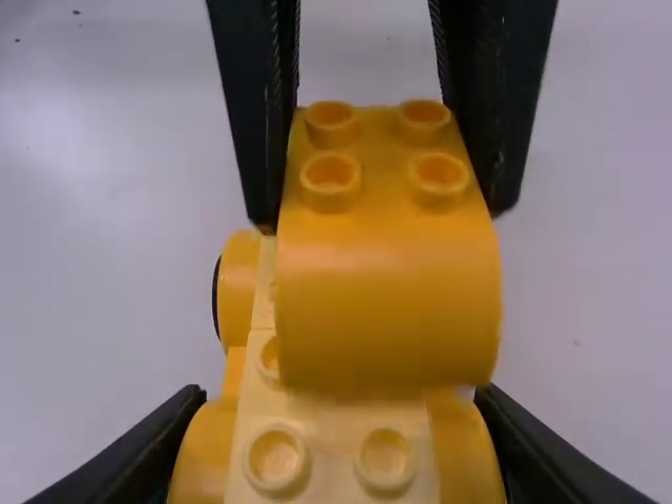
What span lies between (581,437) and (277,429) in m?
0.080

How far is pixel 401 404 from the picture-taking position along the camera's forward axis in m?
0.065

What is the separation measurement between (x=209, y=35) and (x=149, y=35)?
0.041 m

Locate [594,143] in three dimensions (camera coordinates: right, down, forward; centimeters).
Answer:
(10.9, -4.8, 17.2)

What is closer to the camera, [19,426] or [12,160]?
[19,426]

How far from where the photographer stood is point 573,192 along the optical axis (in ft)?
0.505

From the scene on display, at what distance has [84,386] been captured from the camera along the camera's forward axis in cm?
11.3

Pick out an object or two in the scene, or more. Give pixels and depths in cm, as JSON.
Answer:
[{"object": "rounded block", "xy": [386, 253], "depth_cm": 5.9}]

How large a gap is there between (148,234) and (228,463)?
0.353 ft

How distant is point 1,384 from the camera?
115 millimetres

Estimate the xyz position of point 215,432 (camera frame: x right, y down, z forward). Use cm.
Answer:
(-2.0, 2.9, 6.9)

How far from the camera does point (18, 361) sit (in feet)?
0.391

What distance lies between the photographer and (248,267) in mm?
83

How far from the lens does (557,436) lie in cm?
6.7

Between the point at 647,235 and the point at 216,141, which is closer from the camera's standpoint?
the point at 647,235

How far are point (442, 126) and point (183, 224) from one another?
109 millimetres

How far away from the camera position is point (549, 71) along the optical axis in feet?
0.693

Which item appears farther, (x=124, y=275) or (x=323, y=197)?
(x=124, y=275)
